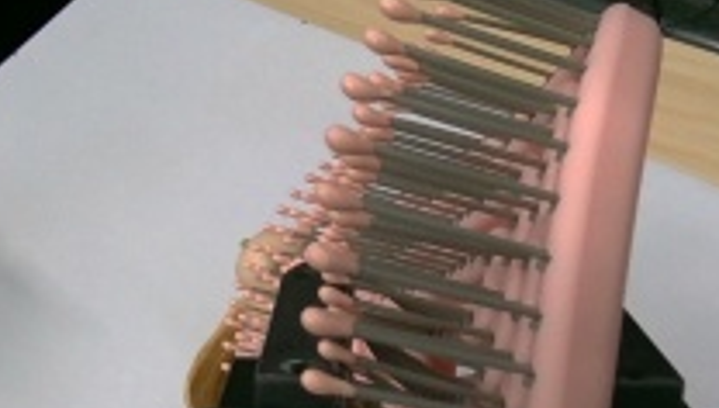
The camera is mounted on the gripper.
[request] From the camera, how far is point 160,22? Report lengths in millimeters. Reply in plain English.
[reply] Looks like 551 millimeters.
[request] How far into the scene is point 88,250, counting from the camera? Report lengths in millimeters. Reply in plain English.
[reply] 437 millimeters from the camera.
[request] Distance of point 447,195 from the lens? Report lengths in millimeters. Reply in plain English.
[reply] 83 millimeters, roughly.
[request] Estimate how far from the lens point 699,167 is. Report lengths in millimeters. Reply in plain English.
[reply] Around 388 millimeters.
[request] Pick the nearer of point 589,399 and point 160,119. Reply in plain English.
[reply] Going with point 589,399.
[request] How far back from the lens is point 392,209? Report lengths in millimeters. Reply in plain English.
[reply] Somewhere near 80 millimeters.
